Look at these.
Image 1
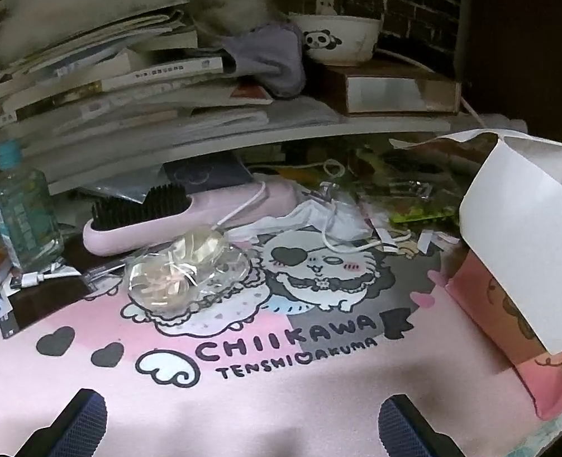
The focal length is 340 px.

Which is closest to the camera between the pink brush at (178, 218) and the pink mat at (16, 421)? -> the pink mat
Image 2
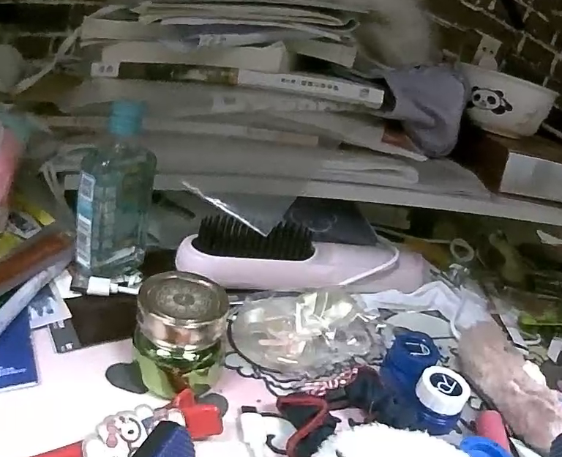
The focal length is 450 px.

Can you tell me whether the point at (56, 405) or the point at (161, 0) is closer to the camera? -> the point at (56, 405)
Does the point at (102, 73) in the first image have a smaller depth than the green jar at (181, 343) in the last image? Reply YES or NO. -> NO
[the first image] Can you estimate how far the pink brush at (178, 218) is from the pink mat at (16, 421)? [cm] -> 19.3 centimetres
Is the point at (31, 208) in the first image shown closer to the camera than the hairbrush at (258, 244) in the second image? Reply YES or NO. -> YES
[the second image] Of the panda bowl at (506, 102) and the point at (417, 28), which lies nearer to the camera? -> the panda bowl at (506, 102)
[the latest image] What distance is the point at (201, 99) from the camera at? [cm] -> 32.9 centimetres
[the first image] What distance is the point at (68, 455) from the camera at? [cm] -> 6.3 centimetres
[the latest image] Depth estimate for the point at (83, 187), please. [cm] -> 25.5 centimetres
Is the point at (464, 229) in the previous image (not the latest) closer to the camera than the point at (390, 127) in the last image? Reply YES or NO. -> YES
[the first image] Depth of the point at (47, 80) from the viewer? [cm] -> 27.3 centimetres
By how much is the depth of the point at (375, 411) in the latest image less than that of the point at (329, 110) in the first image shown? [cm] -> 13.8 centimetres
